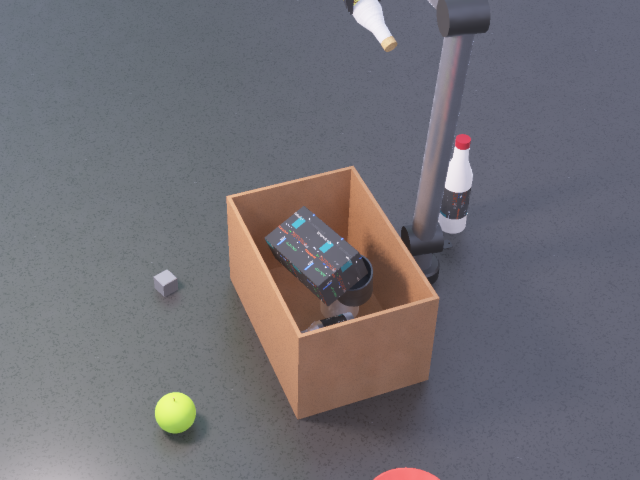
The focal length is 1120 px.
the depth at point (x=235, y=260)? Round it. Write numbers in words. Two hundred seventeen centimetres.
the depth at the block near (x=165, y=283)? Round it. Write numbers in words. Two hundred twenty centimetres.
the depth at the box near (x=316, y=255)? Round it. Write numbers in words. Two hundred centimetres.
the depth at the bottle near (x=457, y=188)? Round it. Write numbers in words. Two hundred twenty-eight centimetres.
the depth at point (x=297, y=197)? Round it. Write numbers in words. Two hundred seventeen centimetres.
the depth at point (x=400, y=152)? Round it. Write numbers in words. Two hundred fifty-seven centimetres.
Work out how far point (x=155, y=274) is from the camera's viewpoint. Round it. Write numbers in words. Two hundred twenty-six centimetres.
